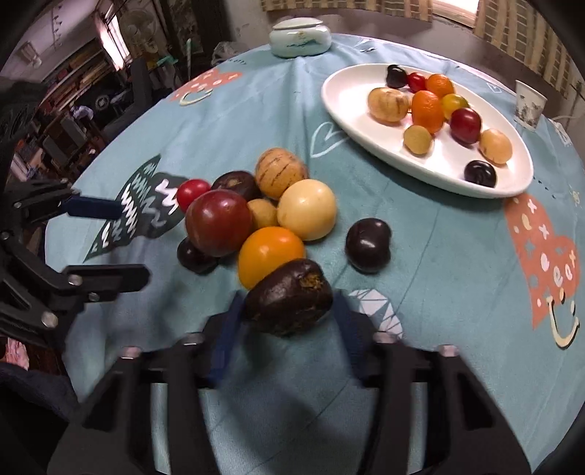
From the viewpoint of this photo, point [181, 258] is 13.9 cm away.
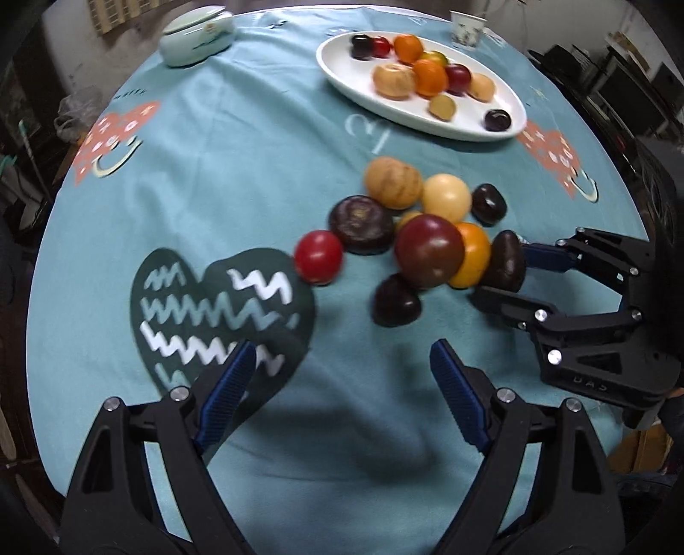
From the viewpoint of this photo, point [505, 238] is 14.2 cm away.
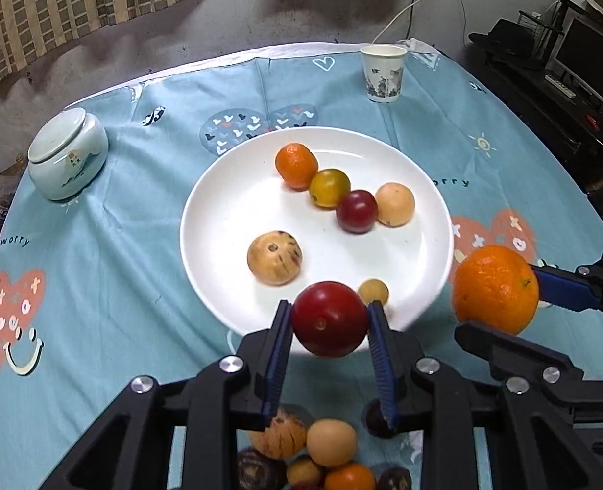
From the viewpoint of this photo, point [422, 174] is 29.6 cm away.
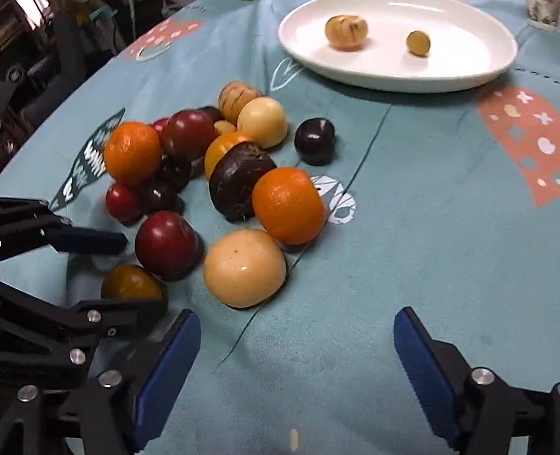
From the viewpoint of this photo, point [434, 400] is 7.3 cm away.
